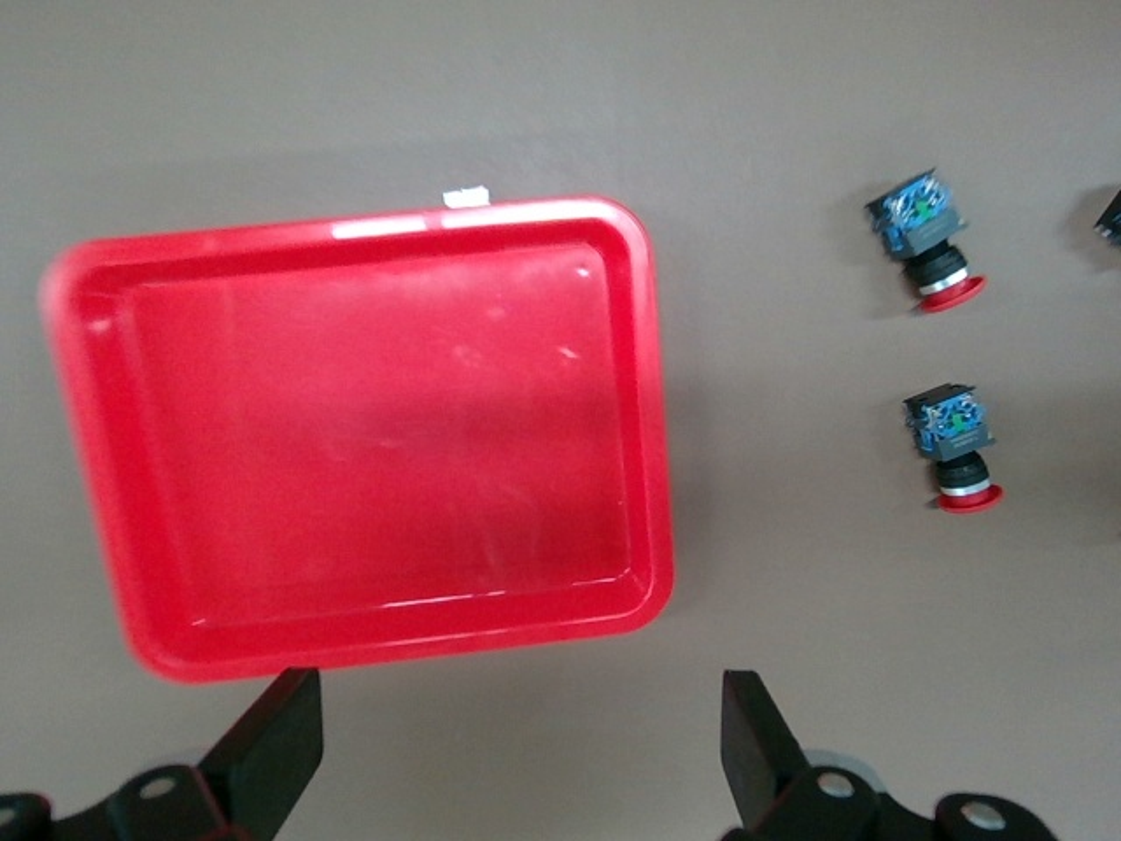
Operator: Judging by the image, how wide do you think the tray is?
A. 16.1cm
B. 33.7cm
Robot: B. 33.7cm
